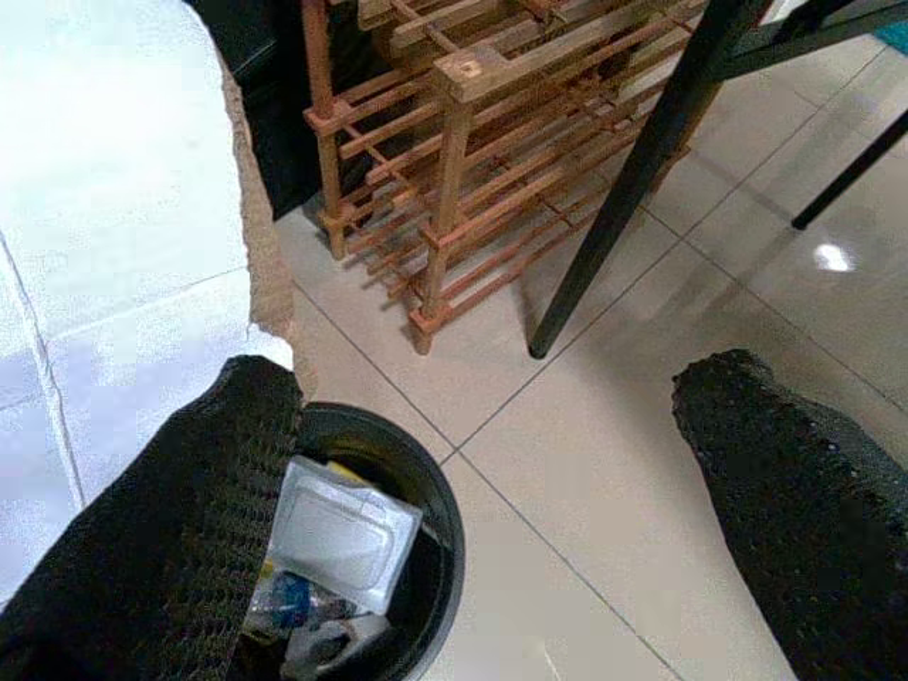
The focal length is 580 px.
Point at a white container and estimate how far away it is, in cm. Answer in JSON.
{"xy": [342, 532], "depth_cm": 50.3}
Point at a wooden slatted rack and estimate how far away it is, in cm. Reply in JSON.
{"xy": [443, 141], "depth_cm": 46.3}
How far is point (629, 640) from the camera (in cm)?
66.3
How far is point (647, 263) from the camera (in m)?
0.891
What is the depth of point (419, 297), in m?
0.779
